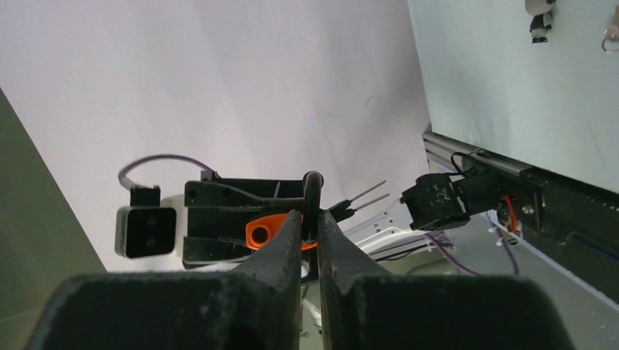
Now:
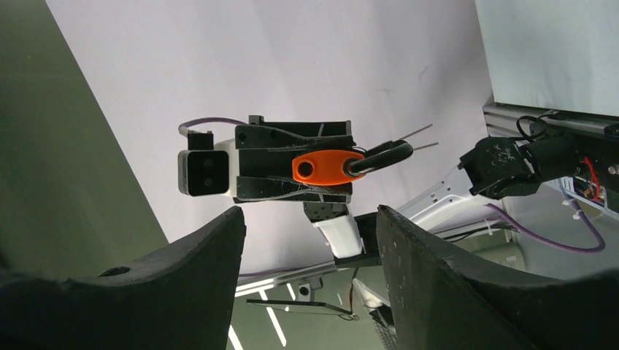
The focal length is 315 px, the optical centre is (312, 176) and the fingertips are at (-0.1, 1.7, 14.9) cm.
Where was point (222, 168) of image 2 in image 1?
[168, 226]
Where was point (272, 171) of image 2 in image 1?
[224, 232]
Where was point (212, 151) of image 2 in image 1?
[158, 208]
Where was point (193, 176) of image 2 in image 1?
[132, 236]
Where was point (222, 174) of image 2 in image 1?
[167, 233]
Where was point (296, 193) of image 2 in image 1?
[249, 257]
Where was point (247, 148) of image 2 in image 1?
[197, 206]
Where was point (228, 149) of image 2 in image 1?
[176, 205]
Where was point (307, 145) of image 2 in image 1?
[263, 207]
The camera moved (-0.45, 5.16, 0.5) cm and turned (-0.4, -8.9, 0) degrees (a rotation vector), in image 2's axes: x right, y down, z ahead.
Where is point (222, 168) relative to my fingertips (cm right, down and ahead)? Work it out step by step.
In image 1: (168, 226)
Lens distortion: small
With the camera's turn undone = (168, 226) rotated by (0.4, 8.9, 0) degrees = (224, 221)
Parallax in y = 221 - 168 = 53 px
Pixels from centre = 221 - 176 = 45 px
Depth = (focal length × move down - pixels from centre × move ahead) / parallax = (315 × 5.16 - 45 × 0.5) / 53 = (1625.4 - 22.5) / 53 = 1602.9 / 53 = 30.2 cm
Right of the camera = (x - centre x) × depth / focal length = (222 - 312) × 30.2 / 315 = -8.6 cm
Down from the camera = (y - centre y) × depth / focal length = (168 - 176) × 30.2 / 315 = -0.8 cm
Offset = (right, down, depth) - fingertips = (-8.6, -0.8, 30.2) - (-0.1, 1.7, 14.9) = (-8.5, -2.5, 15.3) cm
Between the fingers? no
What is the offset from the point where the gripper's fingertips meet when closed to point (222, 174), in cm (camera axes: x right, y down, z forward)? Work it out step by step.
In image 1: (167, 233)
Lens distortion: small
With the camera's turn undone = (167, 233) rotated by (0.4, 8.9, 0) degrees = (223, 228)
Parallax in y = 228 - 174 = 54 px
Pixels from centre = 228 - 176 = 52 px
Depth = (focal length × move down - pixels from centre × move ahead) / parallax = (315 × 5.16 - 52 × 0.5) / 54 = (1625.4 - 26) / 54 = 1599.4 / 54 = 29.6 cm
Right of the camera = (x - centre x) × depth / focal length = (222 - 312) × 29.6 / 315 = -8.5 cm
Down from the camera = (y - centre y) × depth / focal length = (174 - 176) × 29.6 / 315 = -0.2 cm
Offset = (right, down, depth) - fingertips = (-8.5, -0.2, 29.6) - (-0.1, 1.7, 14.9) = (-8.4, -1.9, 14.7) cm
Between the fingers? no
